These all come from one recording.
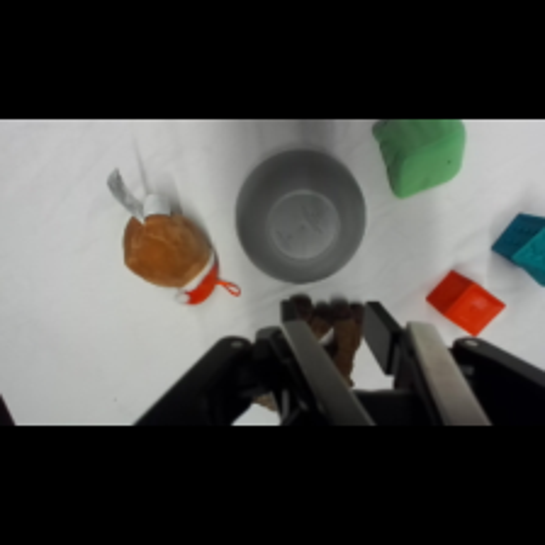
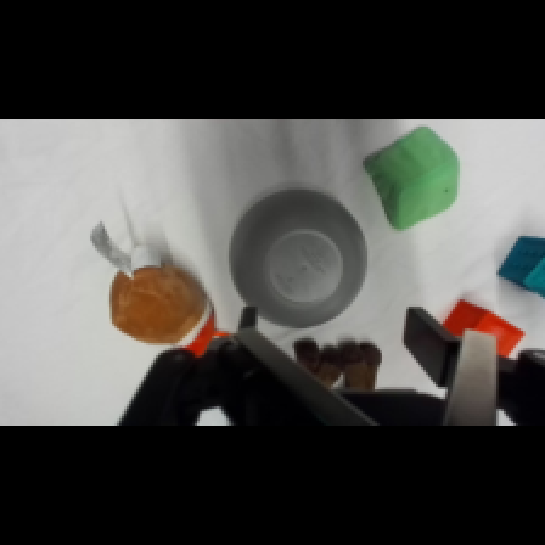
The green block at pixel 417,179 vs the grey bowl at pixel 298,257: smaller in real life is the green block.
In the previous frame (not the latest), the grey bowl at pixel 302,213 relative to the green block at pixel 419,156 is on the left.
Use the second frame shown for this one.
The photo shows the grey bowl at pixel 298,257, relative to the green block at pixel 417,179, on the left.
